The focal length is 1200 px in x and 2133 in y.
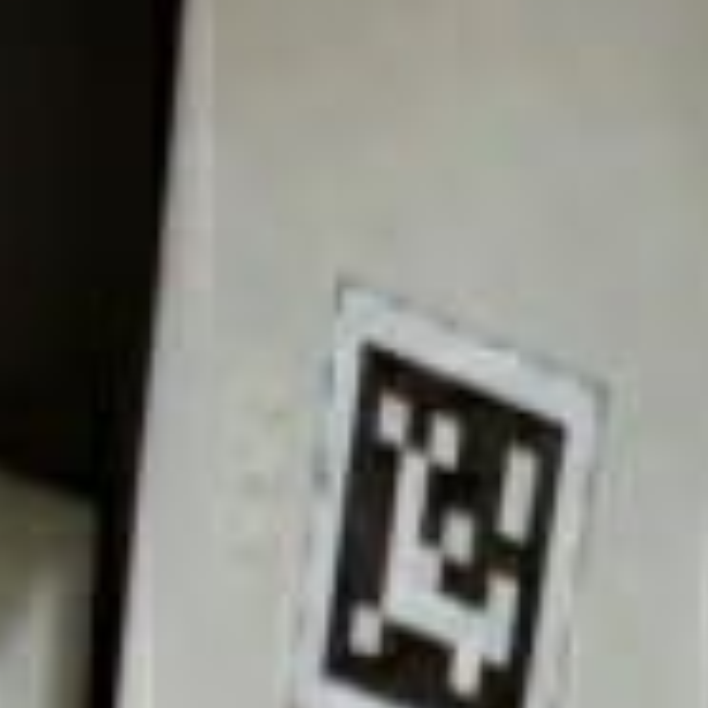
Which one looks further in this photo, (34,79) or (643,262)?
(34,79)

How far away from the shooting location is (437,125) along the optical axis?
0.11m

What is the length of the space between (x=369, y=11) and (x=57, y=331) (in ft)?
0.18

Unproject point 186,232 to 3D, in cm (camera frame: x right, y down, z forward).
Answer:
(-1.6, -0.6, 11.8)

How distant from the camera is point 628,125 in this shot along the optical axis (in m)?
0.11

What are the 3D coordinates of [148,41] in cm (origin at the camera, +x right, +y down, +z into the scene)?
(-2.3, -2.0, 14.6)

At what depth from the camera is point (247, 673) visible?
0.400 feet

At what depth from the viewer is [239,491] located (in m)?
0.12

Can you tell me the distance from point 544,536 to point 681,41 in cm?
3.0

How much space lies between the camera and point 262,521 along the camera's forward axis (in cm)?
12.0

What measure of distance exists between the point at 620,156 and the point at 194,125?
0.131ft

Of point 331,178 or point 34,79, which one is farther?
point 34,79

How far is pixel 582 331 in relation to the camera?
0.374 feet

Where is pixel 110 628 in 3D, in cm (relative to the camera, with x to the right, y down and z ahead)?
(-3.0, 1.9, 15.5)

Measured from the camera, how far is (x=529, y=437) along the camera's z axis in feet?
0.38

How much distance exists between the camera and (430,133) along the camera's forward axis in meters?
0.11

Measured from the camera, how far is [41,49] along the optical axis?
0.15 meters

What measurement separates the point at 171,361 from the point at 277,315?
11mm

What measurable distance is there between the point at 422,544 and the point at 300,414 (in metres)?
0.01

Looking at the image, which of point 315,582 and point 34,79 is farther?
point 34,79
